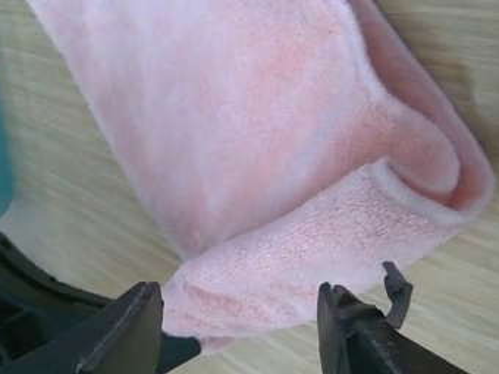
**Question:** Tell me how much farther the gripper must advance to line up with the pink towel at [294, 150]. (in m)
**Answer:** Approx. 0.118 m

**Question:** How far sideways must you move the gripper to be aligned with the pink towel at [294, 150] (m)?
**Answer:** 0.024 m to the right

